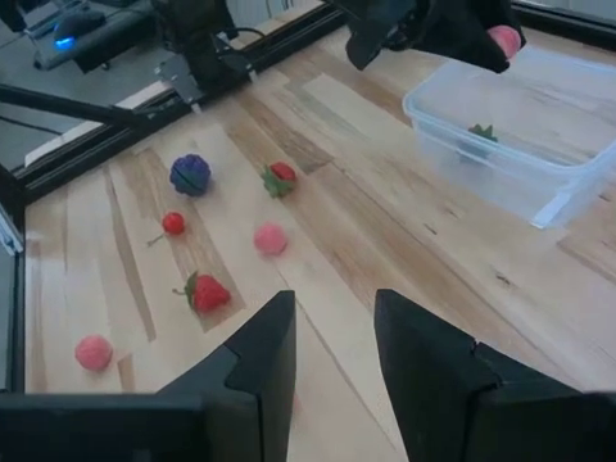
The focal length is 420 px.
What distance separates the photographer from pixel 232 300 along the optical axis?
0.401 m

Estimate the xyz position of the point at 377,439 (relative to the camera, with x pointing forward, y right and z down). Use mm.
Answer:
(287, 48, 144)

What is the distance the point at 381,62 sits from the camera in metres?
0.604

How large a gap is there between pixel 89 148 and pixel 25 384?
390 mm

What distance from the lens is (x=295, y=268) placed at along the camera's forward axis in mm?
405

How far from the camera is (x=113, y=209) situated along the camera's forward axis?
0.558 meters

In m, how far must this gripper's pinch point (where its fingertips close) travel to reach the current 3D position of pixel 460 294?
0.259

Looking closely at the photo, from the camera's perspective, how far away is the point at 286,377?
8.1cm

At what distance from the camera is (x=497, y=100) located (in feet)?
1.568

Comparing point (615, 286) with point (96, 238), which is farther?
point (96, 238)

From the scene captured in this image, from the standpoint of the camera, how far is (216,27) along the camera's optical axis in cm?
63.8

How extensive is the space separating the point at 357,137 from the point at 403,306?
1.429 feet

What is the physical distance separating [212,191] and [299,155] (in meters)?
0.118

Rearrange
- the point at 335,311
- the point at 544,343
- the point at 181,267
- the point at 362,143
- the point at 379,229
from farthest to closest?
the point at 362,143 → the point at 181,267 → the point at 379,229 → the point at 335,311 → the point at 544,343

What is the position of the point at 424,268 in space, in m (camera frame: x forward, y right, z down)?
(0.365, 0.101, 0.033)

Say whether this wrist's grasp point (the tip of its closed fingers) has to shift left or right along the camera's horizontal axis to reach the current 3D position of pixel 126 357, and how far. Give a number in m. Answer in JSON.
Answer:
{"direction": "left", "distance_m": 0.182}

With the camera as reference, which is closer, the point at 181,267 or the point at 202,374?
the point at 202,374

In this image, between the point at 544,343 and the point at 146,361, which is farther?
the point at 146,361

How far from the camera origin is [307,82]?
2.058 ft

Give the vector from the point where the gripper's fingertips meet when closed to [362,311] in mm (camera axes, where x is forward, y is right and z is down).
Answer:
(245, 38, 49)

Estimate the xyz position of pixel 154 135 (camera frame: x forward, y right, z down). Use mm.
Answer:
(662, -246, -153)

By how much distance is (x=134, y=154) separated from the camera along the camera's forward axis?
64.0 cm

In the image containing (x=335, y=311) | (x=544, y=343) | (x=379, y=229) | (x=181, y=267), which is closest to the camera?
(x=544, y=343)

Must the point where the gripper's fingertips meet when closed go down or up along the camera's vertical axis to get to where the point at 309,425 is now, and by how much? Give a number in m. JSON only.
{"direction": "down", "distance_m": 0.124}

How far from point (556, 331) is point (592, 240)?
90mm

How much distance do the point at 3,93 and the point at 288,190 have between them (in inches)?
16.10

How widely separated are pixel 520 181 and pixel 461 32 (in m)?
0.121
